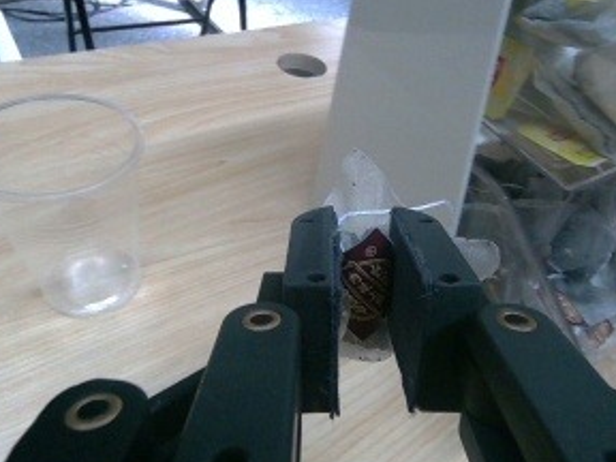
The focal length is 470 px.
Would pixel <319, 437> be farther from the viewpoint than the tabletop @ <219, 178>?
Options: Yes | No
No
